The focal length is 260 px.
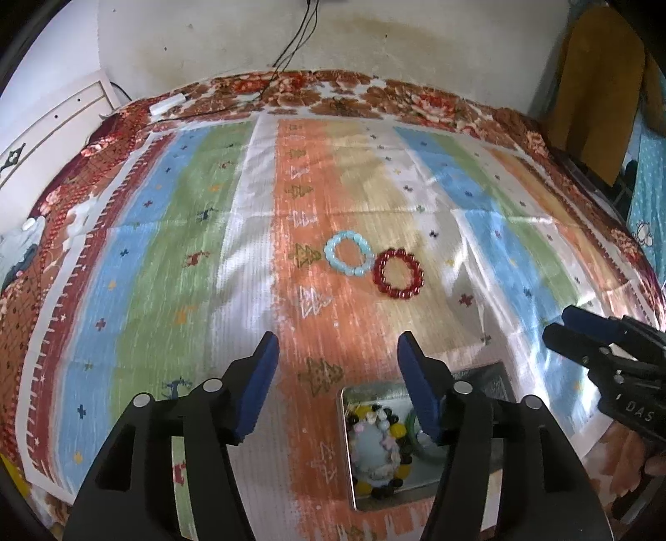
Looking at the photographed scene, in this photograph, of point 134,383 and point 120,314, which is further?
point 120,314

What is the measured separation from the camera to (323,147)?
494 mm

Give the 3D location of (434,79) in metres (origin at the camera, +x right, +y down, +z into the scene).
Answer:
(0.411, -0.826, 0.789)

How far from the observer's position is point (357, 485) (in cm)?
15.8

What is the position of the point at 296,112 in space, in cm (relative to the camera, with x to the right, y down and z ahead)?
(-11.6, -46.5, 62.5)

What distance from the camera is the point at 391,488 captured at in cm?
15.6

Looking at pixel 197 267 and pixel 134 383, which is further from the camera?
pixel 197 267

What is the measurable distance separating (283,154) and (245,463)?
50.1 centimetres

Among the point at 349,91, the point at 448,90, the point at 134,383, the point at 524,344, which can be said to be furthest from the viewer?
the point at 448,90

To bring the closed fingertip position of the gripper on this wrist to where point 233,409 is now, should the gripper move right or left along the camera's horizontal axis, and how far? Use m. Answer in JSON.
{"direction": "left", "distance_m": 0.033}

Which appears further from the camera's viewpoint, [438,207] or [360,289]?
[438,207]

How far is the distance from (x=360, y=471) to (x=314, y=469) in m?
0.038

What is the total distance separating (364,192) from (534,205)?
1.537 ft

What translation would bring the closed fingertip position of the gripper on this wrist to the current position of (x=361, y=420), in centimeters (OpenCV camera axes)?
(2.2, 9.2, 6.6)

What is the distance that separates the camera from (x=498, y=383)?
0.170 metres

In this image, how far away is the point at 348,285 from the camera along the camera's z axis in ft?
0.957

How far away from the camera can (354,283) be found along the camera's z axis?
294mm

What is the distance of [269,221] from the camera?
1.116 feet

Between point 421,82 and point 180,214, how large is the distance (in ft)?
3.406

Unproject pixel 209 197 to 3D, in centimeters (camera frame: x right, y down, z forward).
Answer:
(-20.4, -12.3, 36.0)

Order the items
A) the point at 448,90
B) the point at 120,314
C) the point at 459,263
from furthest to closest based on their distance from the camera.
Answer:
the point at 448,90, the point at 459,263, the point at 120,314

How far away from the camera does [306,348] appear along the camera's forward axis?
0.239 metres

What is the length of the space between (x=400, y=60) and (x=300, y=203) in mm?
880

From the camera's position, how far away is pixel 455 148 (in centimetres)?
61.1

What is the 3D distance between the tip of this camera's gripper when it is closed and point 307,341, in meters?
0.120

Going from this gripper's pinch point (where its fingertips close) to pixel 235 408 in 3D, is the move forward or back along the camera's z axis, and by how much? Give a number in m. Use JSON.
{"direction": "back", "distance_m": 0.061}

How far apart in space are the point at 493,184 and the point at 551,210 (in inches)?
8.57
